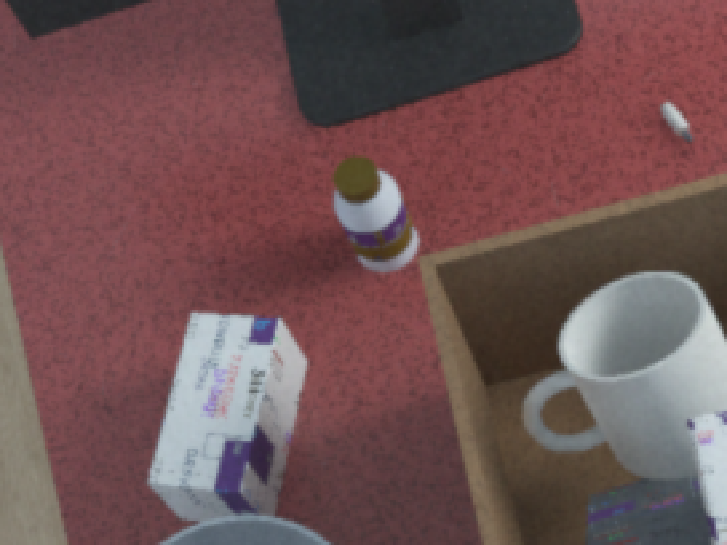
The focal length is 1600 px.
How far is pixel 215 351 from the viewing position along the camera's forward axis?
104.8 cm

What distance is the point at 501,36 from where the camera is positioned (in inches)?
46.70

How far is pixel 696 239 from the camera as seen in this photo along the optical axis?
946mm

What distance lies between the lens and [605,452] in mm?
1022

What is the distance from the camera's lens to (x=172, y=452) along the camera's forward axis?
3.347 feet

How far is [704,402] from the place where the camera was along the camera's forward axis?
34.33 inches

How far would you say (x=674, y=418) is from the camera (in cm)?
87.1

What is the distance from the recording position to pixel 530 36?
118.0 centimetres
